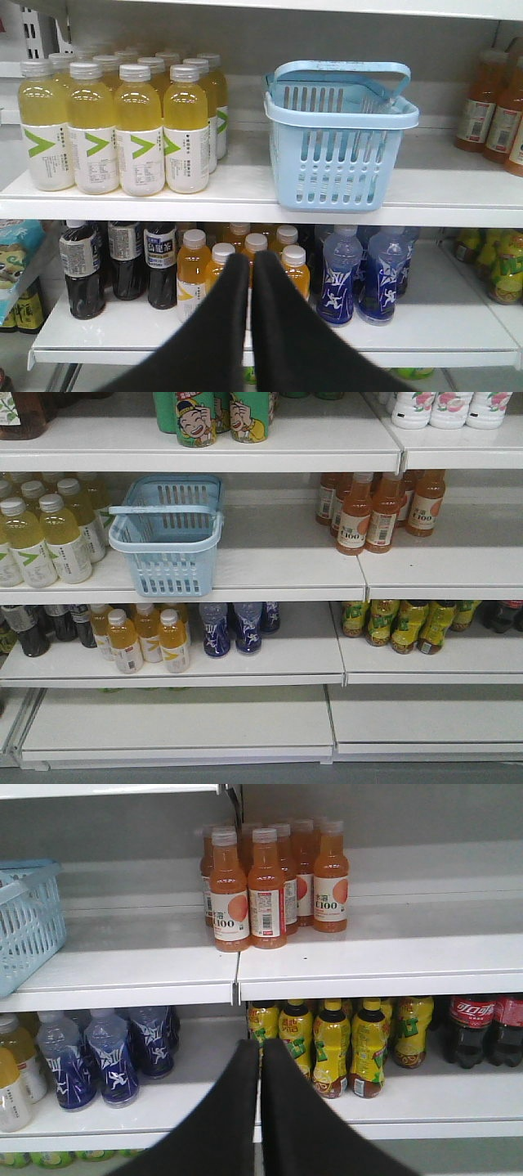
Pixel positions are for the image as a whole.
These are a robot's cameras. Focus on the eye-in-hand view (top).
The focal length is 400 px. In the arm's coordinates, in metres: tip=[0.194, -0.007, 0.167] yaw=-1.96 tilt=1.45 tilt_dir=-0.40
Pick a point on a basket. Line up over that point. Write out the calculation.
Basket: pixel (336, 163)
Where the gripper would land: (244, 344)
Offset right in the picture ≈ 0.129 m
Offset up in the picture ≈ 0.384 m
Picture right, in the arm's axes = (cos(yaw), sin(yaw)) = (cos(-1.96), sin(-1.96)) = (-0.379, -0.925)
Picture up, in the arm's axes = (-sin(yaw), cos(yaw)) = (0.925, -0.379)
Move = offset right × picture right + offset up × picture up = 0.129 × (-0.379, -0.925) + 0.384 × (0.925, -0.379) = (0.306, -0.265) m
Target = tip + move = (0.194, -0.007) + (0.306, -0.265) = (0.500, -0.272) m
Distance to move = √(0.306² + (-0.265)²) = 0.405 m
Lined up before moving (within 0.02 m)? 0.405 ≥ 0.02, so no
